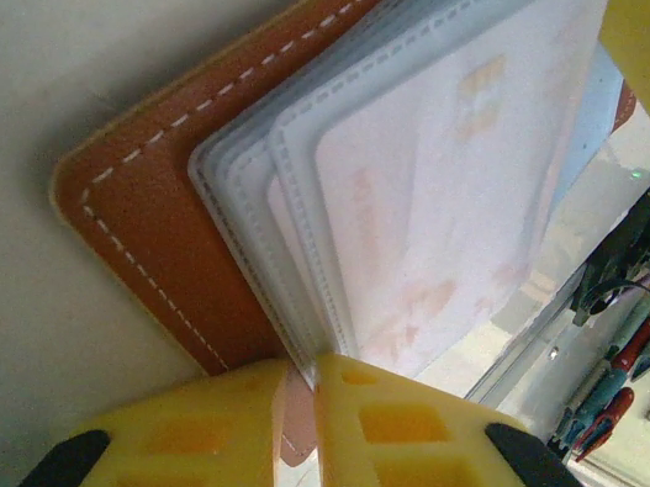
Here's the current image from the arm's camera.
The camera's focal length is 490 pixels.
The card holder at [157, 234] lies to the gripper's left.
